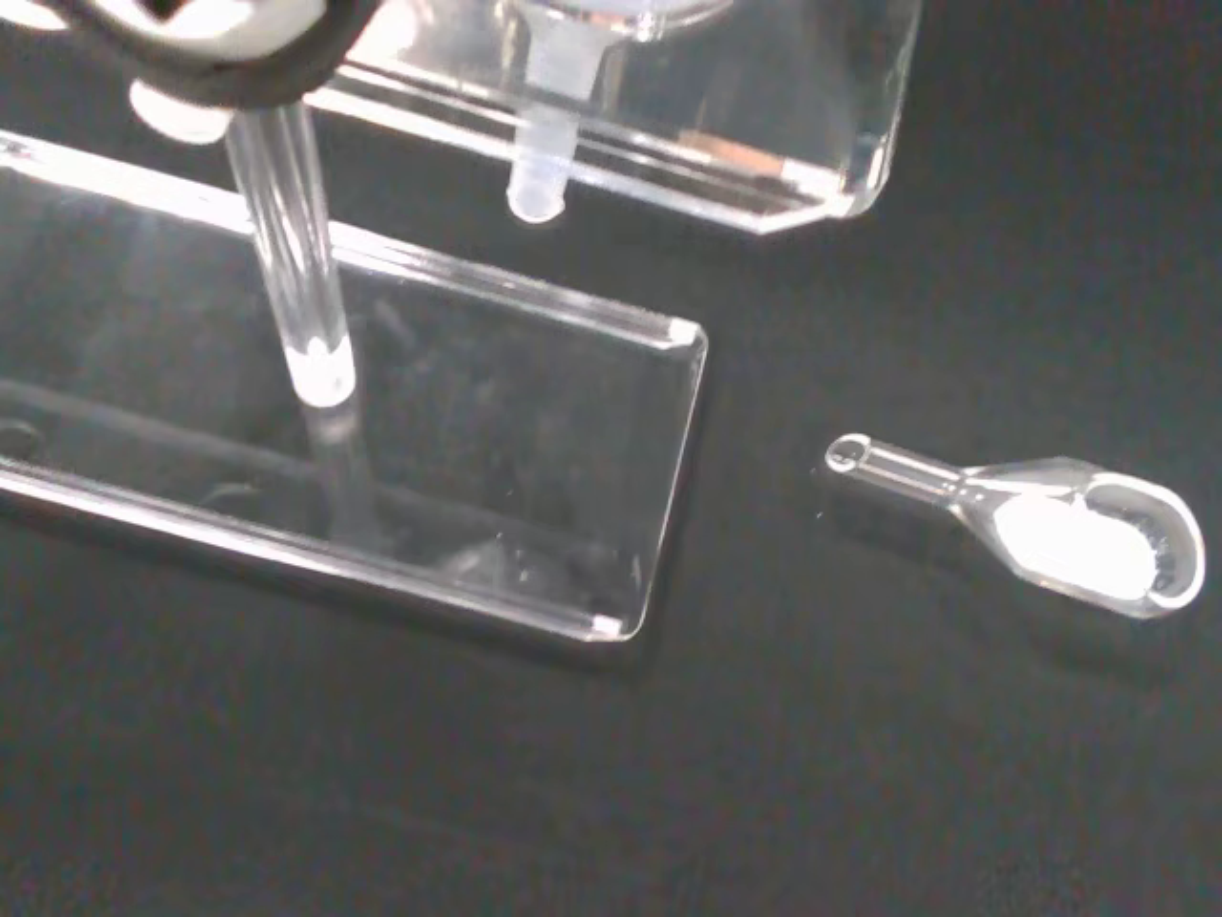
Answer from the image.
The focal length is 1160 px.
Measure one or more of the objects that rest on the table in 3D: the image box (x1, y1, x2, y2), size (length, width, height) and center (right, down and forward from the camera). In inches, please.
clear glass flask: [825, 434, 1205, 619], [4.1, 1.3, 0.7], [4.4, 0.6, 12.7] in

